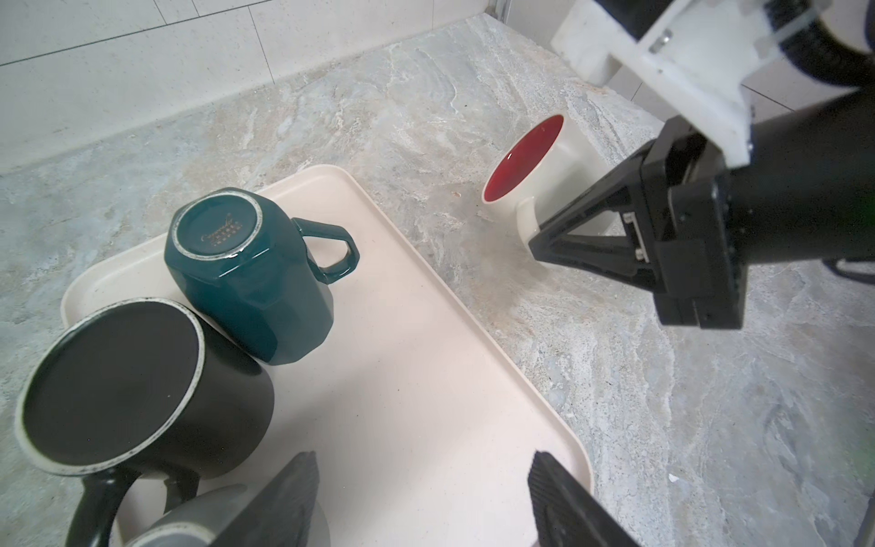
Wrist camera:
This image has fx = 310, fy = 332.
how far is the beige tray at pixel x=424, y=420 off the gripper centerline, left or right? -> The sideways correction needed to align the end effector with the beige tray is 1 mm to the left.
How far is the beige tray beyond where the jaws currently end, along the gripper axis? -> Moving straight along its axis, the tool tip reaches the level of the beige tray after 101 mm.
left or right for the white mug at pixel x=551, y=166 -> In the photo, the white mug at pixel x=551, y=166 is found to the right of the gripper.
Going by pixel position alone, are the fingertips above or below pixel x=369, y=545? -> In the photo, the fingertips are above pixel x=369, y=545.
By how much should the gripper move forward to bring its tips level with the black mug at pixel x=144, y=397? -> To be level with the black mug at pixel x=144, y=397, the gripper must still advance 42 mm.
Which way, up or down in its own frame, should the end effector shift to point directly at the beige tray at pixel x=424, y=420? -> For pointing at the beige tray at pixel x=424, y=420, the required vertical shift in the gripper frame is down.
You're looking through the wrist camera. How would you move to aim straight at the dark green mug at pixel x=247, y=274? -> To face the dark green mug at pixel x=247, y=274 head-on, the hand should translate 94 mm to the left and 20 mm up.
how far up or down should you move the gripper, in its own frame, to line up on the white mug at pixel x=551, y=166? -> From the hand camera's perspective, the white mug at pixel x=551, y=166 is offset from the gripper centerline by 63 mm up.
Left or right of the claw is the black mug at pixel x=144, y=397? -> From the hand's current position, the black mug at pixel x=144, y=397 is to the left.
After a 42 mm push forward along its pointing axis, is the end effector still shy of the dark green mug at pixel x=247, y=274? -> Yes.
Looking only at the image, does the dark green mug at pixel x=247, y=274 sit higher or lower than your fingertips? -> In the image, the dark green mug at pixel x=247, y=274 appears higher than the fingertips.
